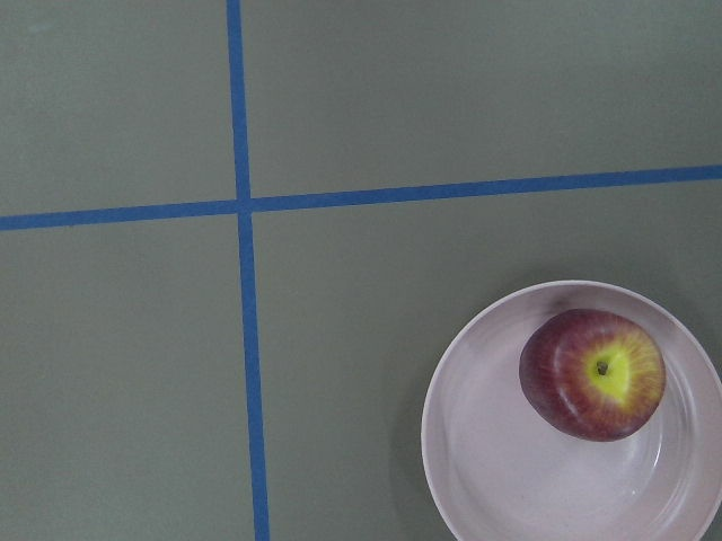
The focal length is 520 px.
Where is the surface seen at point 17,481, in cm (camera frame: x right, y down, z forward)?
(-24.2, 14.8, 36.7)

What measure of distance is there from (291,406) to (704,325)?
29.5 centimetres

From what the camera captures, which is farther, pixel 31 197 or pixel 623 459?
pixel 31 197

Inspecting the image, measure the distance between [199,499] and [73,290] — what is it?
0.173 meters

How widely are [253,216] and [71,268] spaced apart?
136 millimetres

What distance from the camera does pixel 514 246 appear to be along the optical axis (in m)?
0.372

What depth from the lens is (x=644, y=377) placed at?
294 millimetres

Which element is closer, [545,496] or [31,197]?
[545,496]

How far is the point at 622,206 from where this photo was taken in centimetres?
37.2

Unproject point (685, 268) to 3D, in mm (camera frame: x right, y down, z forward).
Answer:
(229, -3, 369)

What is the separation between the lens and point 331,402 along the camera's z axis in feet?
1.205

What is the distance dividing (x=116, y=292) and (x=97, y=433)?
0.328ft

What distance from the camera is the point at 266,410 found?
368 millimetres

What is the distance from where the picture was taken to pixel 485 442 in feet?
1.170

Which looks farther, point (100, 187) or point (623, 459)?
point (100, 187)

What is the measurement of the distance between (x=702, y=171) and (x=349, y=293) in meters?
0.267

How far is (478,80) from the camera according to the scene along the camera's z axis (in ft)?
1.248

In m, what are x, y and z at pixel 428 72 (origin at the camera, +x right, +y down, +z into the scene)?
(0.049, -0.146, 0.381)

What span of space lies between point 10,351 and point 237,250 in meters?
0.177

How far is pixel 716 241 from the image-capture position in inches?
14.54

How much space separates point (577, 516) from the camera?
0.352m
